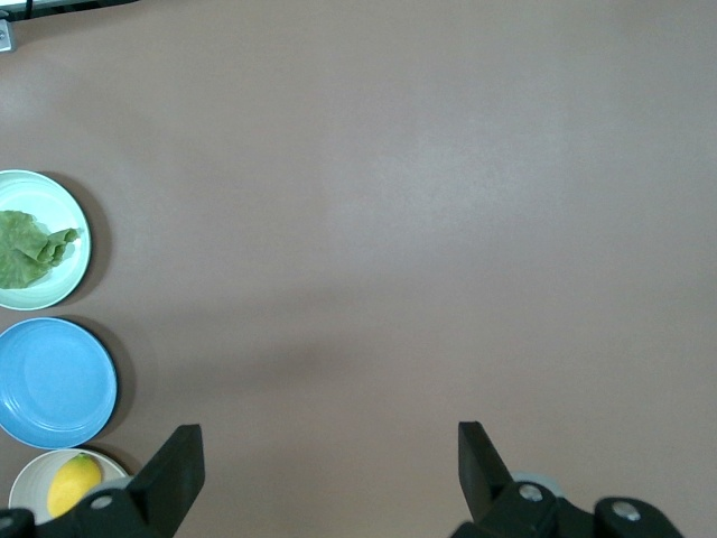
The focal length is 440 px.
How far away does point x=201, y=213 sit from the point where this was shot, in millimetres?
I'd estimate 618 millimetres.
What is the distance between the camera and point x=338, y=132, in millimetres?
I'd say 600 millimetres.
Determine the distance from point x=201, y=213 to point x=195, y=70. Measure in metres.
It comes to 0.199 metres.
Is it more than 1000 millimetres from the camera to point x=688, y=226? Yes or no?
No
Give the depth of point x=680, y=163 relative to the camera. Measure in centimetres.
Approximately 58.3 centimetres.
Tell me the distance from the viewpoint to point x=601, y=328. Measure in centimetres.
I'd estimate 60.8 centimetres.
